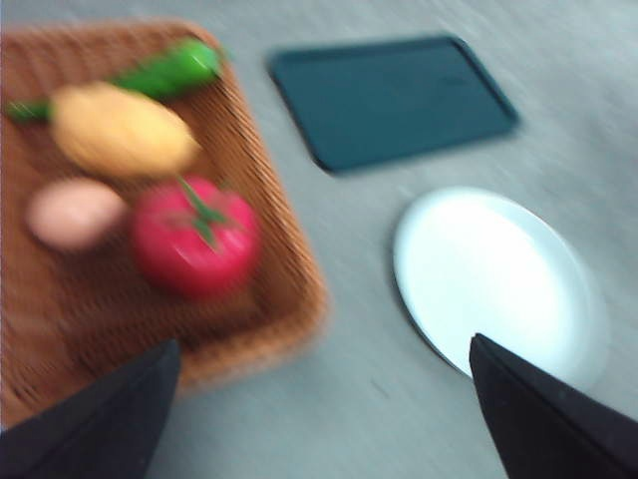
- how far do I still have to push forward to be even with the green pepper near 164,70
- I'd say 282 mm.
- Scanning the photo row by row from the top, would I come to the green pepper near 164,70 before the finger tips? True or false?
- True.
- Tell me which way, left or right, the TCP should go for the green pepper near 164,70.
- Going by the photo, left.
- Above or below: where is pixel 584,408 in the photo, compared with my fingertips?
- Pixel 584,408 appears below the fingertips in the photo.
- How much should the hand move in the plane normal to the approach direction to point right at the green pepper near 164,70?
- Go 130 mm left and 71 mm up.
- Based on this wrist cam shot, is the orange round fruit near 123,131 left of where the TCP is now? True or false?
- True.
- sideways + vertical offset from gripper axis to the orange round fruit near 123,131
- It's 144 mm left and 31 mm up.
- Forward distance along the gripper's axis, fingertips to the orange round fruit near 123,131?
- Around 222 mm forward.
